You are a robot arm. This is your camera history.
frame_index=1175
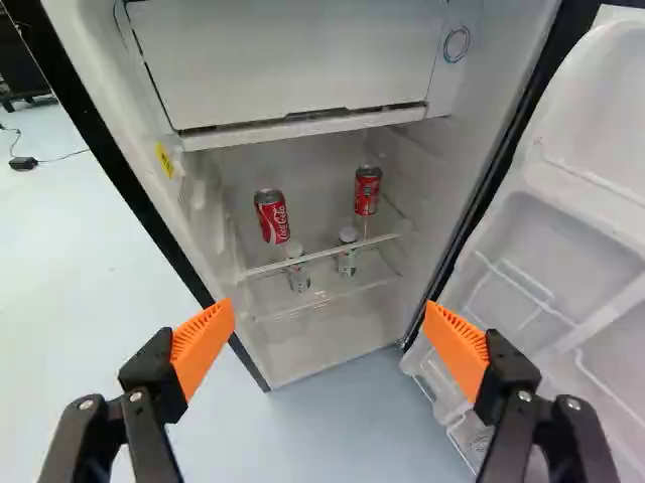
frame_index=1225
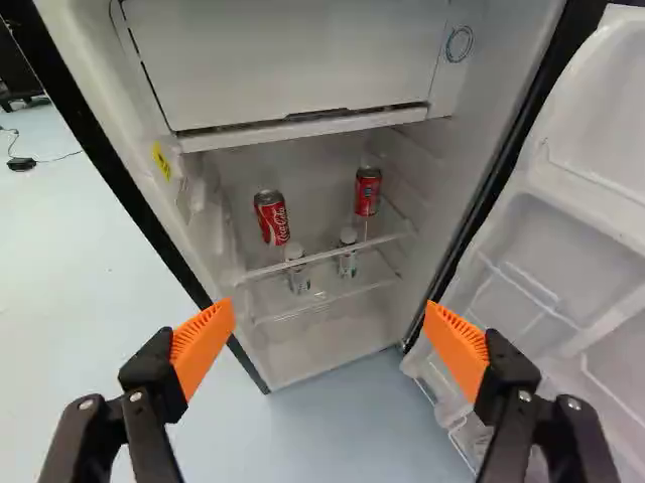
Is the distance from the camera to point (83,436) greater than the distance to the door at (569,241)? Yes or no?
No.
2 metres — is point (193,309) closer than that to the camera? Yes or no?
Yes.
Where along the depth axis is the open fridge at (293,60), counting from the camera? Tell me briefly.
Around 0.251 metres.
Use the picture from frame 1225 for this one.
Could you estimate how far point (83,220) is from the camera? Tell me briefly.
It's roughly 1.207 metres from the lens.
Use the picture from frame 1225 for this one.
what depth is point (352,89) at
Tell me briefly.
Approximately 0.293 metres.
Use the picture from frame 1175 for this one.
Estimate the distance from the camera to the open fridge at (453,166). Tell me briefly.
Estimated at 0.396 metres.
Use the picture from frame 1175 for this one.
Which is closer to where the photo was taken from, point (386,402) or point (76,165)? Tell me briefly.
That's point (386,402).
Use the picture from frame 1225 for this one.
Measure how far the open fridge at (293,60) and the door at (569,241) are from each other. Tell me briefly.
Somewhere around 0.349 metres.
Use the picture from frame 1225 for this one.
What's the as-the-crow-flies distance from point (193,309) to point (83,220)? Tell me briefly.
About 0.942 metres.
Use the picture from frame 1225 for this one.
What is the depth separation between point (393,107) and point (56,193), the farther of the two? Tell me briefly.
1.052 metres.
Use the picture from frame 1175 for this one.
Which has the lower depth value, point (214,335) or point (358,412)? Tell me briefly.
Looks like point (214,335).
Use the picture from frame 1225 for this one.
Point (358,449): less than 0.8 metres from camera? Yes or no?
Yes.
